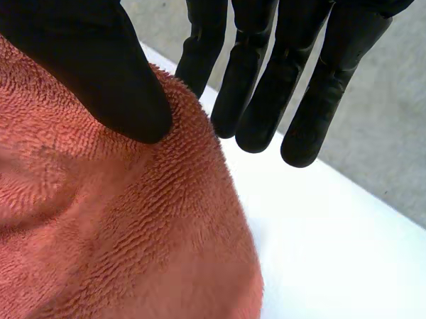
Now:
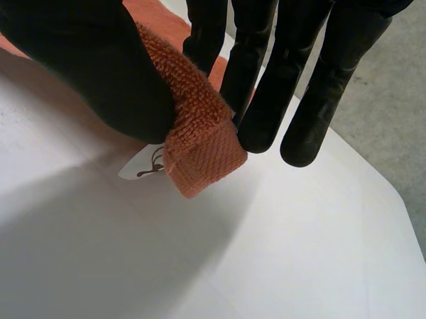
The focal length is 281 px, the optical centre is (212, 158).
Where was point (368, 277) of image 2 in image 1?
out of view
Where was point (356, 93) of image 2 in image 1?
out of view
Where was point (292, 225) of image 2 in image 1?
out of view
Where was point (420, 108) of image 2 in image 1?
out of view
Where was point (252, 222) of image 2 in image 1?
out of view
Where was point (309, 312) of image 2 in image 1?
out of view
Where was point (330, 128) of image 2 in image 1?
[405, 218]
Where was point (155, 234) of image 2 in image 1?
out of view
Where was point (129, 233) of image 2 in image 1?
out of view
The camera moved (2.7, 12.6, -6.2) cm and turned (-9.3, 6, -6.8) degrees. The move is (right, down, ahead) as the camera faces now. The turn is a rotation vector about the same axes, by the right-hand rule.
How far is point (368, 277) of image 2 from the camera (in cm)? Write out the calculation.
Match in image 1: out of view, so can't triangulate
Depth by eye ≈ 26.5 cm
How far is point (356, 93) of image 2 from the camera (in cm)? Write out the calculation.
Match in image 1: out of view, so can't triangulate
Depth by eye ≈ 57.5 cm
